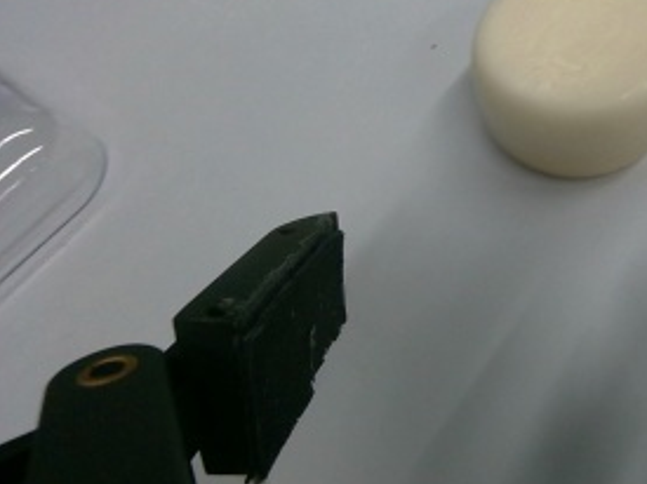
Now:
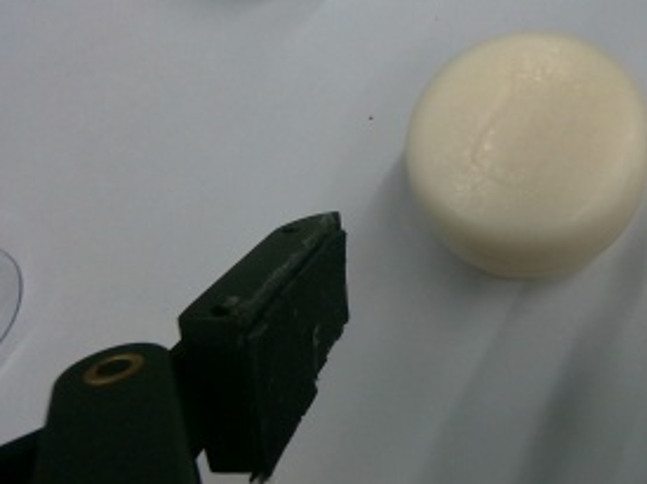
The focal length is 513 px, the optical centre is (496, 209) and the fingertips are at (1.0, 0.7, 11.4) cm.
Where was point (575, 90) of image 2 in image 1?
[627, 1]
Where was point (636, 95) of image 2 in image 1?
out of view
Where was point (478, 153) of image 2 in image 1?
[540, 46]
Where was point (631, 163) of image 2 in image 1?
out of view
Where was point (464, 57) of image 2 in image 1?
out of view
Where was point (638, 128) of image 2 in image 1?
out of view
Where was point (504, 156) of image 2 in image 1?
[563, 48]
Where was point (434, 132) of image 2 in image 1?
[501, 30]
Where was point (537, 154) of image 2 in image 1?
[592, 48]
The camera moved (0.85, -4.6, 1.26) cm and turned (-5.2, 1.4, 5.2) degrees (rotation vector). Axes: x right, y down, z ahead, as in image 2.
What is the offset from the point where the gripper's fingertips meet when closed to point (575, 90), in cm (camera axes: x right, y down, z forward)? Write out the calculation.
Match in image 1: (627, 1)
Lens distortion: small
Corrected for the turn = (627, 1) rotated by (5.2, -1.4, -5.2) degrees = (597, -65)
Parallax in y = -65 - 90 = -155 px
Pixels from centre = -65 - 209 = -274 px
Depth = (focal length * move down - pixels from centre * move ahead) / parallax = (513 * (-4.6) - (-274) * 1.26) / (-155) = (-2359.8 - (-345.24)) / (-155) = -2014.56 / (-155) = 13.0 cm
Right of the camera = (x - centre x) * depth / focal length = (575 - 496) * 13.0 / 513 = 2.0 cm
Down from the camera = (y - centre y) * depth / focal length = (90 - 209) * 13.0 / 513 = -3.0 cm
From the fingertips = (right, down, depth) - fingertips = (2.0, -3.0, 13.0) - (1.0, 0.7, 11.4) = (1.0, -3.7, 1.6) cm
Would closing now pinch that exact spot? no
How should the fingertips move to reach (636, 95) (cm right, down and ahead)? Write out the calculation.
Match in image 1: out of view, so can't triangulate
Depth by eye ≈ 13.1 cm
Right of the camera = (x - centre x) * depth / focal length = (636 - 496) * 13.1 / 513 = 3.6 cm
Down from the camera = (y - centre y) * depth / focal length = (95 - 209) * 13.1 / 513 = -2.9 cm
From the fingertips = (right, down, depth) - fingertips = (3.6, -2.9, 13.1) - (1.0, 0.7, 11.4) = (2.6, -3.6, 1.7) cm
Would closing now pinch that exact spot? no
